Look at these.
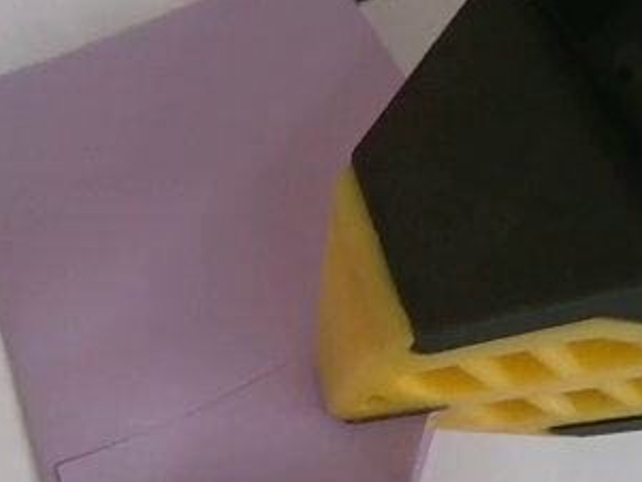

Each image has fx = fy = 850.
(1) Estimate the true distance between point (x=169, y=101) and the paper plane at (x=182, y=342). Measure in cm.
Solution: 7.1
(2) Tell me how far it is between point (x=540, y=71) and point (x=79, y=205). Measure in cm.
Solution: 12.0
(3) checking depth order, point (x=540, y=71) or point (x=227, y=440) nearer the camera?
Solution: point (x=540, y=71)
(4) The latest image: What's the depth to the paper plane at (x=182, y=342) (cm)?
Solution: 18.3
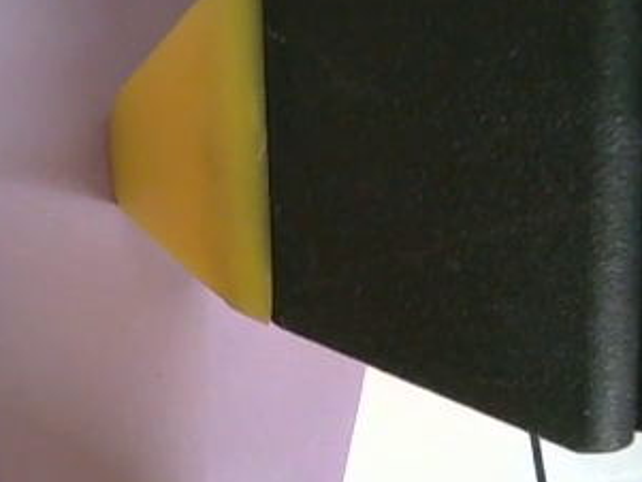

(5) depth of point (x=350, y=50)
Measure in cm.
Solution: 7.7
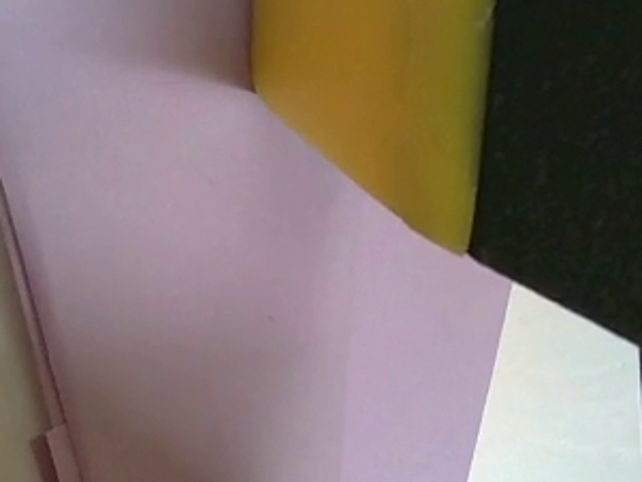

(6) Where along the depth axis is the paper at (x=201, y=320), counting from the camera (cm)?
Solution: 9.3
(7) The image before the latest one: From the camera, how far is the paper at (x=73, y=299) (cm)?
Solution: 11.6
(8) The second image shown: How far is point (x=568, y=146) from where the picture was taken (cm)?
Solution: 6.8
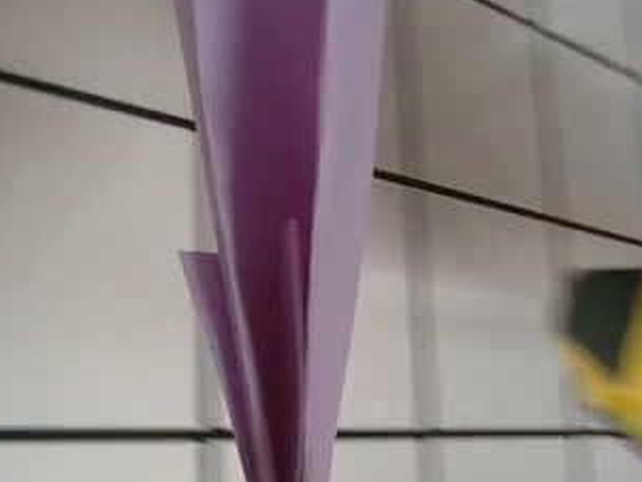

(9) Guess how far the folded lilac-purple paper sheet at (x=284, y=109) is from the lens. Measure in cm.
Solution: 9.4
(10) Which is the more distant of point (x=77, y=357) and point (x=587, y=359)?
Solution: point (x=77, y=357)
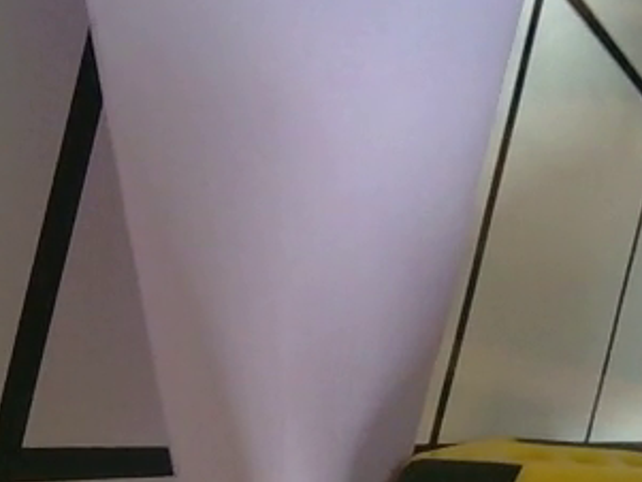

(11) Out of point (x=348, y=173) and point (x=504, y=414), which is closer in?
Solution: point (x=348, y=173)
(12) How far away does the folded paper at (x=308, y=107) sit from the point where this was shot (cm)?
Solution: 11.4
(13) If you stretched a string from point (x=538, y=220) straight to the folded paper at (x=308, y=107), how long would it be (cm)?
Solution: 9.3
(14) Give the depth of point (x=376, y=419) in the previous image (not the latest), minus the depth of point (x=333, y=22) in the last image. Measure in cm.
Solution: 19.0
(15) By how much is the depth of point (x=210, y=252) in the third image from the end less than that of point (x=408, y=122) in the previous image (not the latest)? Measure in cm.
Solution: 25.9
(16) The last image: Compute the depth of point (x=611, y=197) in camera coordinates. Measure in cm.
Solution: 22.8
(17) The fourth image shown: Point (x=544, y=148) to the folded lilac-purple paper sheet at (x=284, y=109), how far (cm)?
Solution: 34.4
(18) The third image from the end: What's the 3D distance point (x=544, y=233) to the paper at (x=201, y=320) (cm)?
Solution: 4.4
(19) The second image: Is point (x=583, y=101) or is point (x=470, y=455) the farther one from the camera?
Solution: point (x=470, y=455)
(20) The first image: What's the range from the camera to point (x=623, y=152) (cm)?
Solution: 10.2
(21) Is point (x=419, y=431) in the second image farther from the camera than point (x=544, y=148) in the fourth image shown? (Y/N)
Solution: N
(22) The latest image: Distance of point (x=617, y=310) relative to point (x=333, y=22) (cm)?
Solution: 16.7
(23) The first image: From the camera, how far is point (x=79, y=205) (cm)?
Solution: 19.7
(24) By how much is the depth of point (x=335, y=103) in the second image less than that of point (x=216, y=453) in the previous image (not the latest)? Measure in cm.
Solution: 17.7
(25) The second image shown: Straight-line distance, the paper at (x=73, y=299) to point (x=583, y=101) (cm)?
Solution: 7.6
